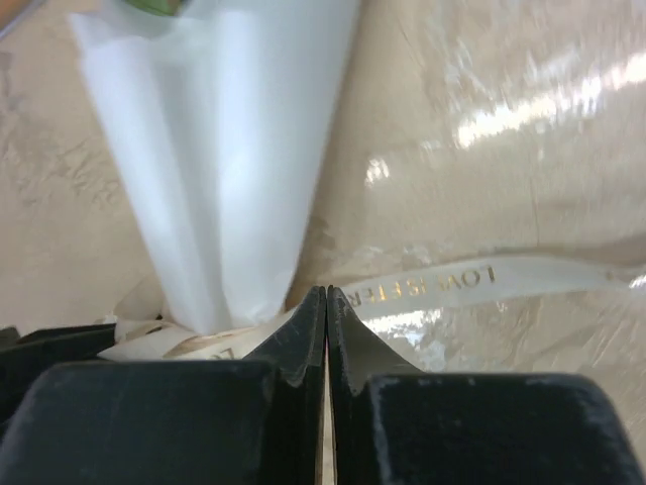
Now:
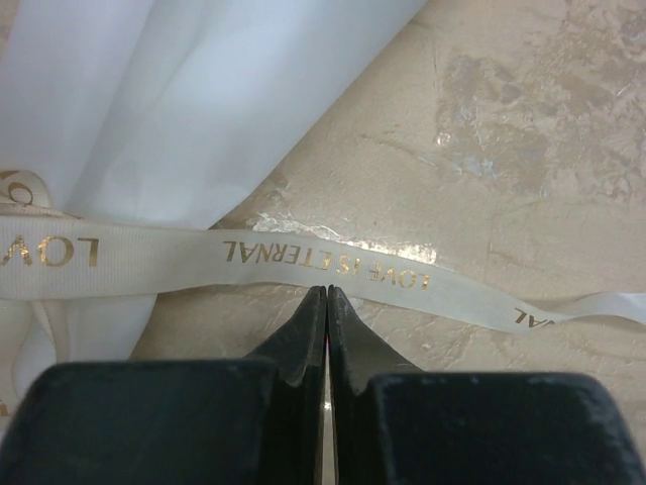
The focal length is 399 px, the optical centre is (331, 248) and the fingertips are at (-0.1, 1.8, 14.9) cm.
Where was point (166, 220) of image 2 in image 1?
[259, 310]
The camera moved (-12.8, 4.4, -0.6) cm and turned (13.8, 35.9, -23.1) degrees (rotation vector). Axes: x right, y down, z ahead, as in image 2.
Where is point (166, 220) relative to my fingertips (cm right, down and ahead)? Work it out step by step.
Match in image 1: (259, 310)
Lens distortion: small
Without the rotation = (259, 310) rotated by (-13.8, -35.9, 23.1) degrees = (-161, 346)
Disparity in x = -161 - 166 = -327 px
Pixels from centre = -161 - 331 = -492 px
Depth = (focal length * move right - pixels from centre * move ahead) / disparity = (399 * (-12.8) - (-492) * (-0.6)) / (-327) = (-5107.2 - 295.2) / (-327) = -5402.4 / (-327) = 16.5 cm
Right of the camera = (x - centre x) * depth / focal length = (166 - 331) * 16.5 / 399 = -6.8 cm
Down from the camera = (y - centre y) * depth / focal length = (220 - 248) * 16.5 / 399 = -1.2 cm
From the fingertips = (right, down, depth) - fingertips = (-6.8, -1.2, 16.5) - (-0.1, 1.8, 14.9) = (-6.7, -3.0, 1.6) cm
Is that point where the fingertips would close? no
